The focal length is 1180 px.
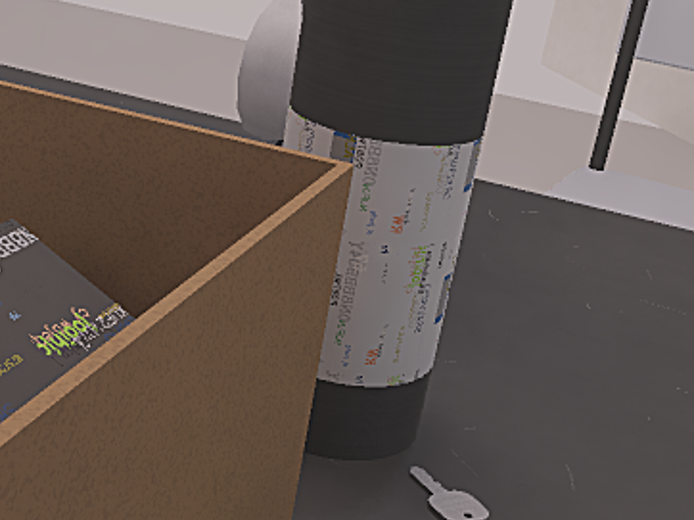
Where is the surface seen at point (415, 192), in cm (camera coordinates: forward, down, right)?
(51.5, -2.8, 2.8)

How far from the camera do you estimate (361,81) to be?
0.497m

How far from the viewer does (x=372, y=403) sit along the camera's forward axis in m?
0.552

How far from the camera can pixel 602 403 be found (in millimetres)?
664

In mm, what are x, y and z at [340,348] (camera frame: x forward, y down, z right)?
(539, 40, -3)

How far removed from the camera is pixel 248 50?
26.02 inches

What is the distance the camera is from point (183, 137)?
42.6 cm

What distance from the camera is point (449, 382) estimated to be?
65.6cm

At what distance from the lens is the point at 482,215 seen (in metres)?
0.933

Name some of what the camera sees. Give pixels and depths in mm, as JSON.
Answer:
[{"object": "bottle", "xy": [403, 87], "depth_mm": 495}, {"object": "key", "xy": [451, 503], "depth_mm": 536}]

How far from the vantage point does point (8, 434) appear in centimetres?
21.7
